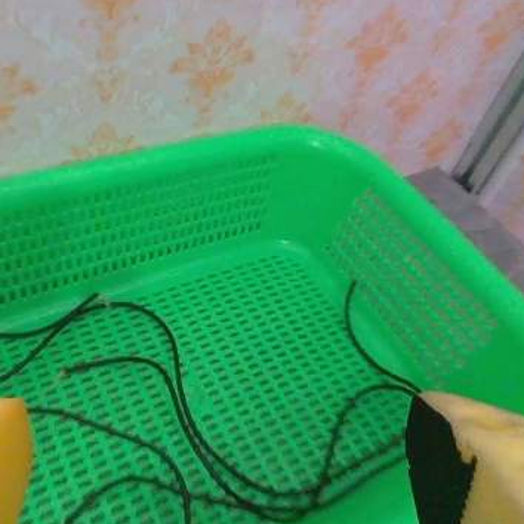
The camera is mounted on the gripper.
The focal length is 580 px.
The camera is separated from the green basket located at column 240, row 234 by 46 centimeters.
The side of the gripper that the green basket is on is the right.
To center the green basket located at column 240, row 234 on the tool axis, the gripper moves 2 centimeters to the right and 15 centimeters down.
